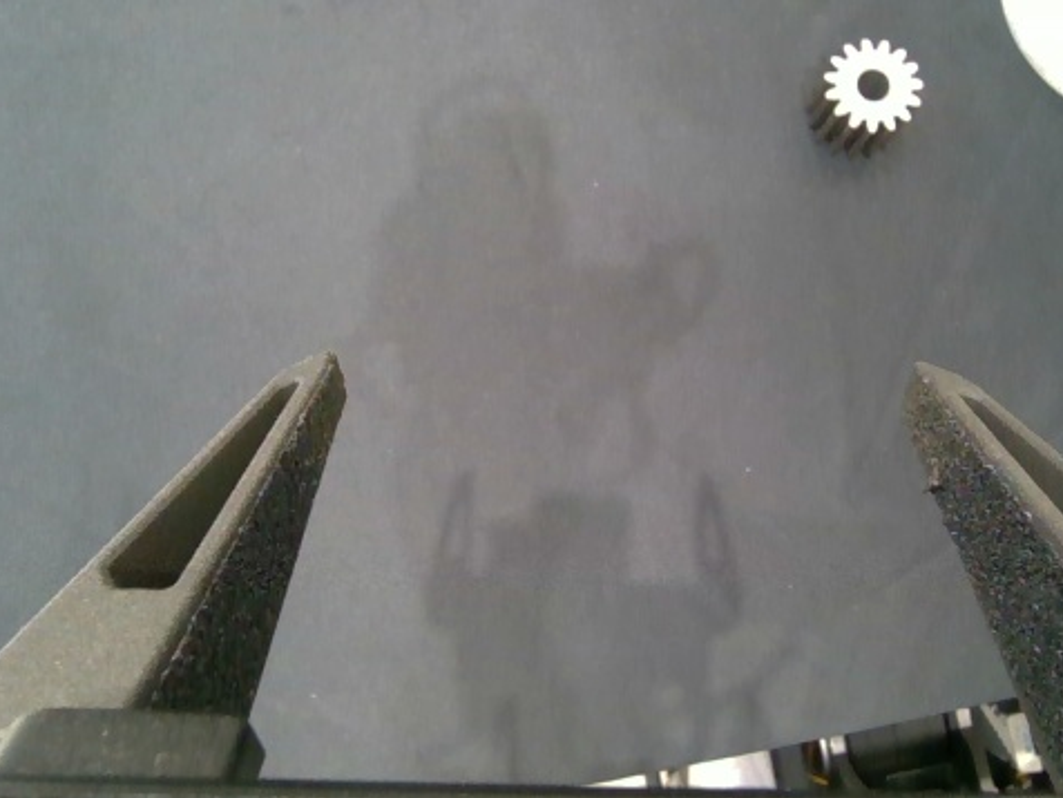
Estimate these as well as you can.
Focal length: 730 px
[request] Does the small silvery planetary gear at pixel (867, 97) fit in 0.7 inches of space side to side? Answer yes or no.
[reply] no
